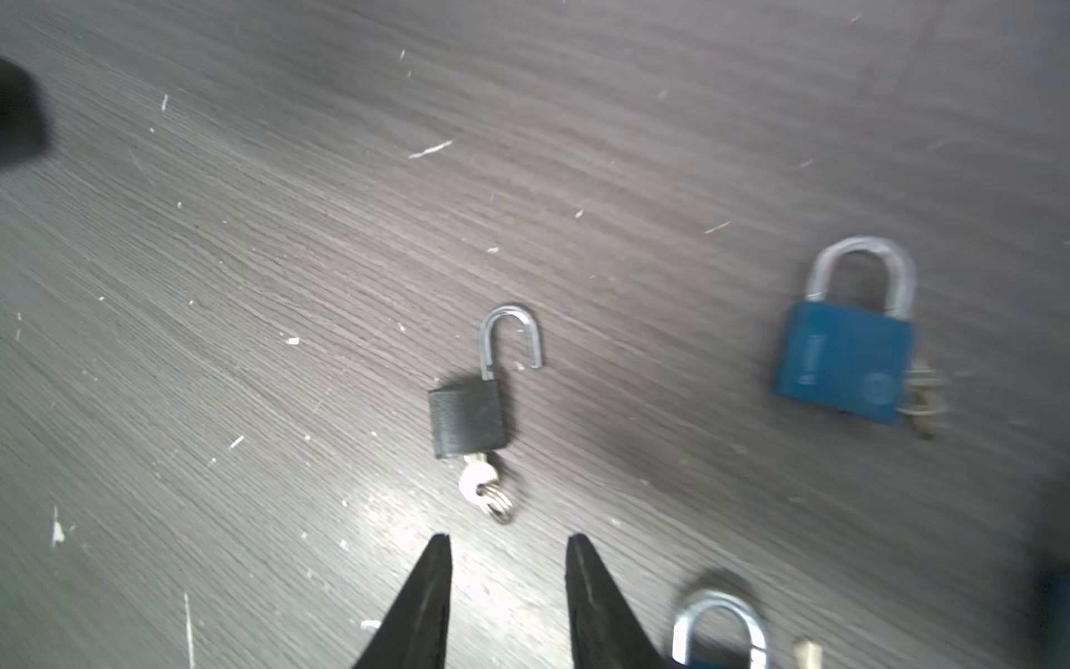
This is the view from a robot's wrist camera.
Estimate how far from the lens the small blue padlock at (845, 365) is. About 13.2 centimetres.
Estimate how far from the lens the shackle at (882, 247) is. About 13.9 centimetres.
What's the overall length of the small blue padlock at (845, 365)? About 6.3 centimetres, I think.
